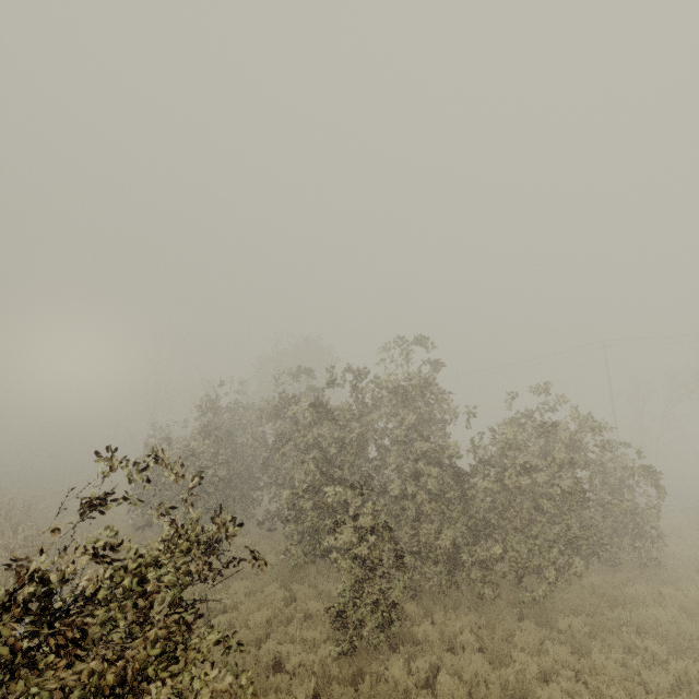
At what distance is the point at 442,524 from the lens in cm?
952

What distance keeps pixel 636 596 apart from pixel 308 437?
956cm

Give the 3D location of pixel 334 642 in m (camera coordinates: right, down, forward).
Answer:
(-0.29, 5.83, 6.95)

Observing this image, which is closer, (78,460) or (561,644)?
(561,644)

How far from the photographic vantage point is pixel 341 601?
6832mm

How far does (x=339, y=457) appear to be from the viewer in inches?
406

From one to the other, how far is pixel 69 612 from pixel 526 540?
9.83 meters

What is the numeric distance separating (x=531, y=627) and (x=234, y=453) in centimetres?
1239

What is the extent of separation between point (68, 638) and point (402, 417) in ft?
30.1

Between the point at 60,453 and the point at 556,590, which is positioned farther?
the point at 60,453

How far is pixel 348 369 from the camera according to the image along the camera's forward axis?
12062mm

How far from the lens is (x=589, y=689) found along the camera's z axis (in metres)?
6.13

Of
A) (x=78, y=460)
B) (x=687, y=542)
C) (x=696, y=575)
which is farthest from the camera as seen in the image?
(x=78, y=460)

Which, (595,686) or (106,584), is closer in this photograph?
(106,584)

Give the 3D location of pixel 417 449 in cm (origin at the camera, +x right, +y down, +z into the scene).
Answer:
(200, 292, 1023)

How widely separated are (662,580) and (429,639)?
27.2 ft

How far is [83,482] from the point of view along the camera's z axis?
29.8 meters

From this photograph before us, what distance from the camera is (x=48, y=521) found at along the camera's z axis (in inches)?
693

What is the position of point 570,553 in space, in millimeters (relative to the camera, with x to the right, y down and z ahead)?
(5512, 5077, 8711)

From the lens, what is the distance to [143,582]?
9.77 ft

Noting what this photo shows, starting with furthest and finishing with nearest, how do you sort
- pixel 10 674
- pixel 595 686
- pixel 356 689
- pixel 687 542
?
pixel 687 542, pixel 356 689, pixel 595 686, pixel 10 674
